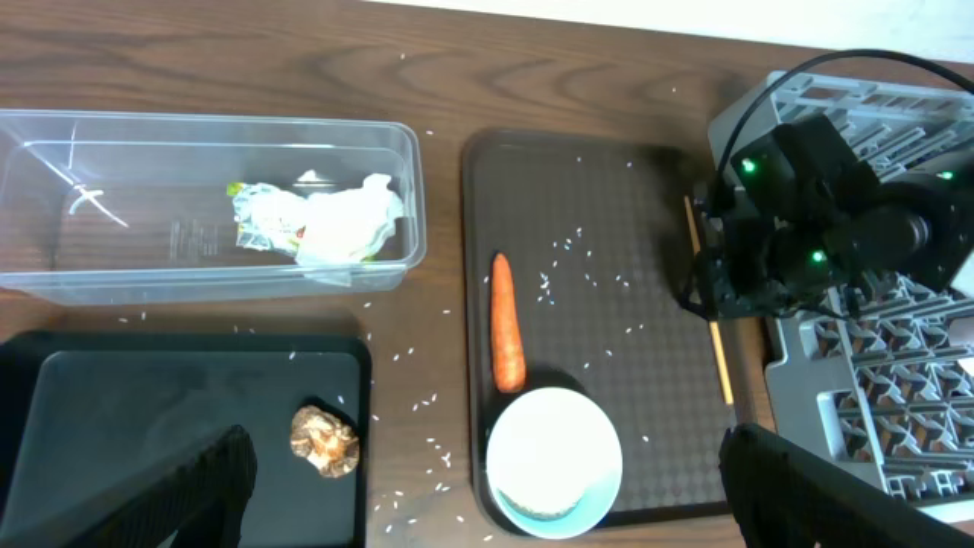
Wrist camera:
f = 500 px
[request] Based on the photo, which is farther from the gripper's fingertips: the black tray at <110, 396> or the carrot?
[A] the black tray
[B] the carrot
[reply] [A] the black tray
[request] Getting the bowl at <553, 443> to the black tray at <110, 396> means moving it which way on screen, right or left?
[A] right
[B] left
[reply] [B] left
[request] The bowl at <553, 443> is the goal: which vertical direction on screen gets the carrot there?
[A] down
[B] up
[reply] [A] down
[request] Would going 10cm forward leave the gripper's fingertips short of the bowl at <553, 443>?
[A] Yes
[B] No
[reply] [A] Yes
